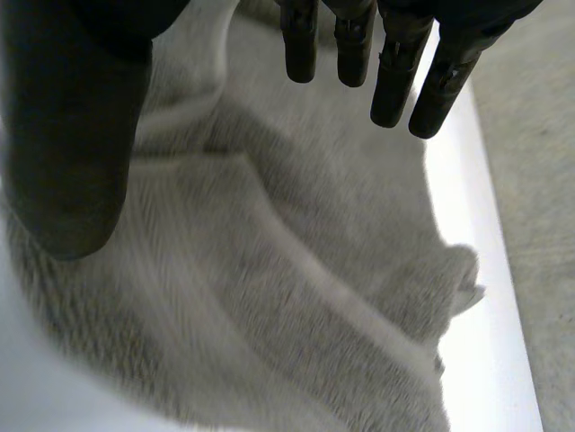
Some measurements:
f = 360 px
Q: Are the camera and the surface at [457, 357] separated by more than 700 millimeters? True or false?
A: false
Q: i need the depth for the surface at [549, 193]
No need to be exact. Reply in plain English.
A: The camera is 605 millimeters from the surface at [549, 193].
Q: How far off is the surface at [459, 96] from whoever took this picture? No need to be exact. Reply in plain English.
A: Estimated at 699 millimeters.
